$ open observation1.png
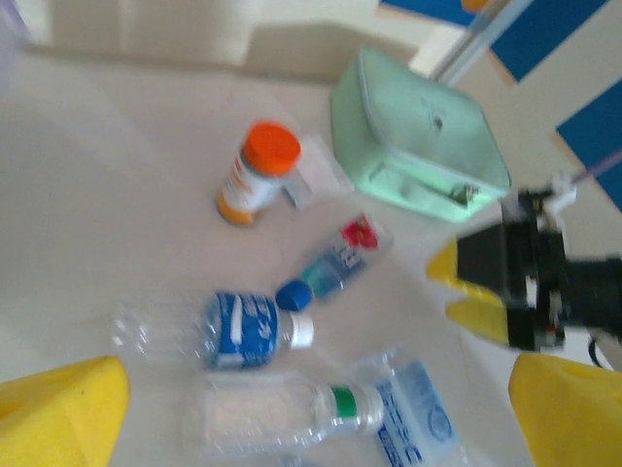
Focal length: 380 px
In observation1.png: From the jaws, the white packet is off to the right as seen in the photo.
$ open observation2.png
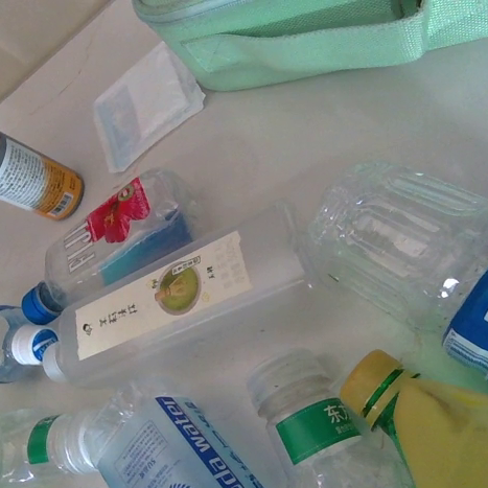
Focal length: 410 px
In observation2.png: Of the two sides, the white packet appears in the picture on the left.
